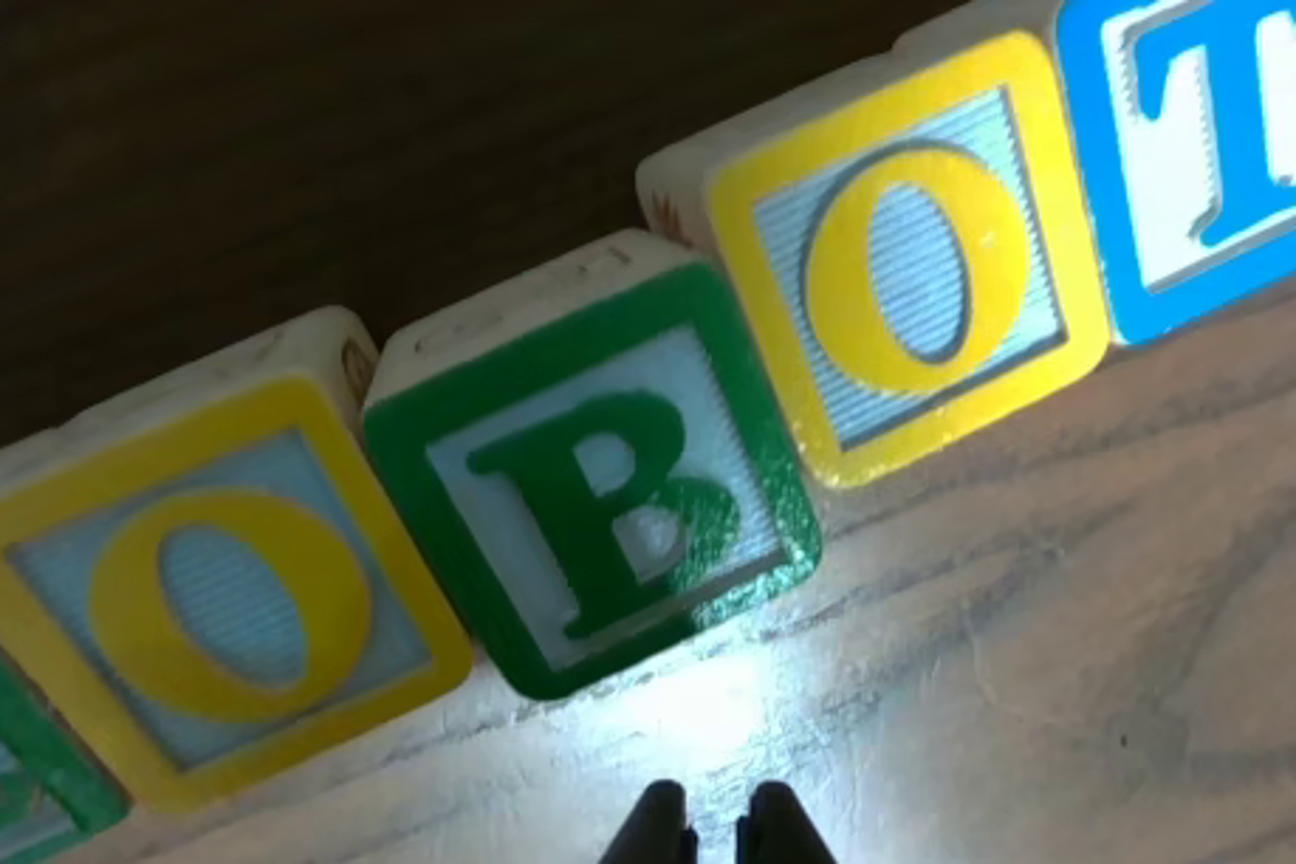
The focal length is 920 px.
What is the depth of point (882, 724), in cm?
12.8
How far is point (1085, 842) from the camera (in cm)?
14.8
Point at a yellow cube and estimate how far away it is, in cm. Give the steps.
Position in the image: (882, 199)
Edge pixels: (752, 322), (1077, 177)
Apparent size = √((1077 - 752)² + (322 - 177)²) = 356 px
Real size ≈ 2.9 cm
Distance = focal length × real size / apparent size = 920 × 2.9 / 356 = 7.5 cm
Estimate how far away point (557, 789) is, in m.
0.12
